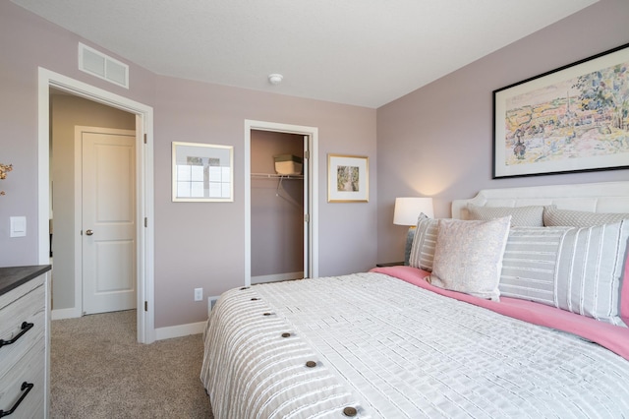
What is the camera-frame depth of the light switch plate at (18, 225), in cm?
183.8
